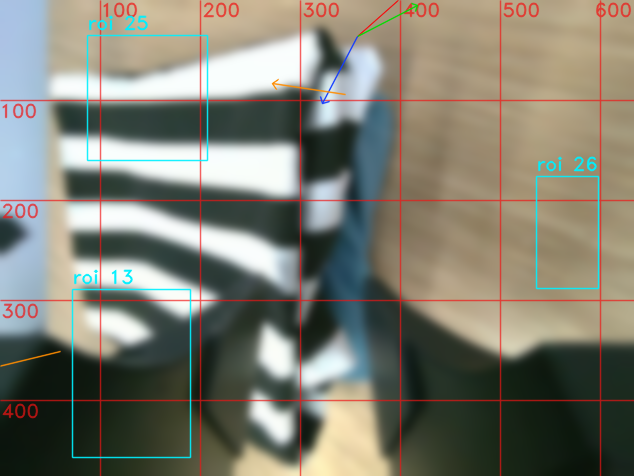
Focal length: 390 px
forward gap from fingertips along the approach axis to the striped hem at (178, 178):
67 mm
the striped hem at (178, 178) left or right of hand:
left
